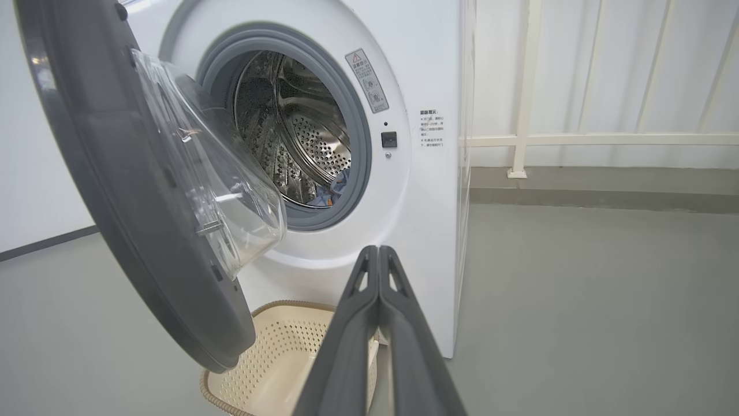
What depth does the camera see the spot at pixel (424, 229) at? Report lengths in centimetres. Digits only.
42.6
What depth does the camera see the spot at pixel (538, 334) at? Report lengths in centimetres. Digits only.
57.6
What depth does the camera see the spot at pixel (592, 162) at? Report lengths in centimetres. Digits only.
109.5
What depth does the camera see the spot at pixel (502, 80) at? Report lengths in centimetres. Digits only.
103.3
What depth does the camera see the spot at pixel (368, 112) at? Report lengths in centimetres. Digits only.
39.1
